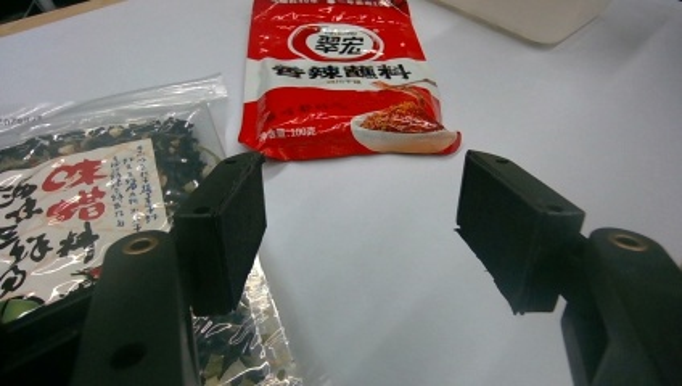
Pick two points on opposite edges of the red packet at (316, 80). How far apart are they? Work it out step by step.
True size ≈ 15.3 cm
Opposite edges: (245, 80), (433, 80)
Apparent size = 433 − 245 = 188 px
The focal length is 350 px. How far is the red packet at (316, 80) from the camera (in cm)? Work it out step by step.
Depth = focal length × true size / apparent size = 350 × 15.3 / 188 = 28.5 cm
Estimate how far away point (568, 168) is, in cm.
23.8
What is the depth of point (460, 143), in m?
0.242
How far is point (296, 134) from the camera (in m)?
0.223
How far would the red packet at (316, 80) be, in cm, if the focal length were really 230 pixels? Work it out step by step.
Depth = focal length × true size / apparent size = 230 × 15.3 / 188 = 18.7 cm
